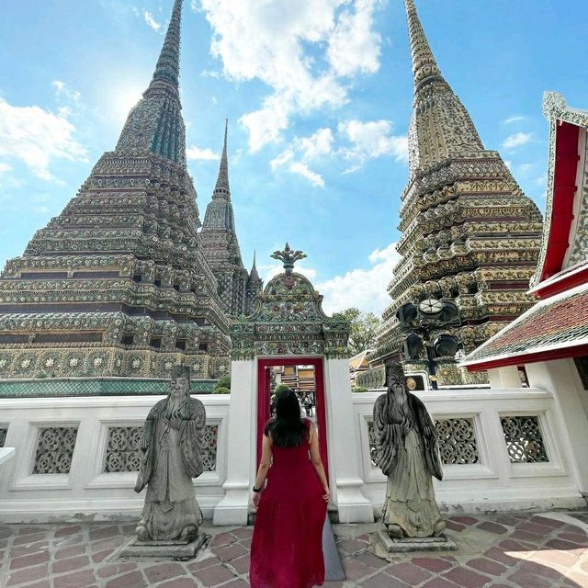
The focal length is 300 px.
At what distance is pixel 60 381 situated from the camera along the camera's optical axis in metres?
10.6

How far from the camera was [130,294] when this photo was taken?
13.8 metres

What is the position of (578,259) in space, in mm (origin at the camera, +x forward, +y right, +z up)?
(6535, 6139, 744)

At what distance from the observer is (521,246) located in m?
12.2

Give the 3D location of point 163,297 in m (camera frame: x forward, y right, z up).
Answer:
(14.67, -6.30, -0.16)

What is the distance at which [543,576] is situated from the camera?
2904mm

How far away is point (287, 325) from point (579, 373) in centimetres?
491

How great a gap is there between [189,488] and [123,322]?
1097 cm

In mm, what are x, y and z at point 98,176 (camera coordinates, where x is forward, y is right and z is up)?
(18062, -11649, 6990)

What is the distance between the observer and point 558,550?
3336 mm

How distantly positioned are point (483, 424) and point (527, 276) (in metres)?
9.40

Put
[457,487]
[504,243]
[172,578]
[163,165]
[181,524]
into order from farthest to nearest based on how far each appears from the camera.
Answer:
[163,165], [504,243], [457,487], [181,524], [172,578]

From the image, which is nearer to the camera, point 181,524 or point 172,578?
point 172,578

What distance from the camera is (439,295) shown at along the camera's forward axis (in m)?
12.7

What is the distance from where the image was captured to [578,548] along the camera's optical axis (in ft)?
11.0

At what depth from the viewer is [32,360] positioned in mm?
12273

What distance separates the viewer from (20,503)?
174 inches

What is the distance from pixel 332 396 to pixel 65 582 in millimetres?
3537

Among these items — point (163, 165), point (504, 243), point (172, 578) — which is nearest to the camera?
point (172, 578)

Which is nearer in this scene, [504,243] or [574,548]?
[574,548]

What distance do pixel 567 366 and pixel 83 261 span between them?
17.3 metres

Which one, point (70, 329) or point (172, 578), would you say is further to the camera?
point (70, 329)

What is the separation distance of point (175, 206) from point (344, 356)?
1733cm
